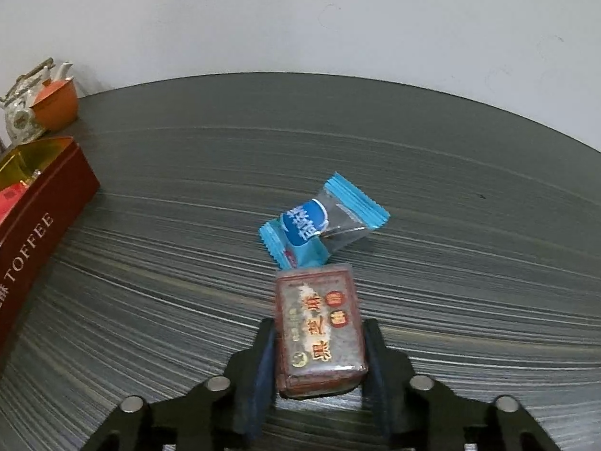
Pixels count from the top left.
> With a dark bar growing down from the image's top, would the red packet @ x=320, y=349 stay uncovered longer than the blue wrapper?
Yes.
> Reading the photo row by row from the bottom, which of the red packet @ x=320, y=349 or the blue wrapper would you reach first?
The red packet.
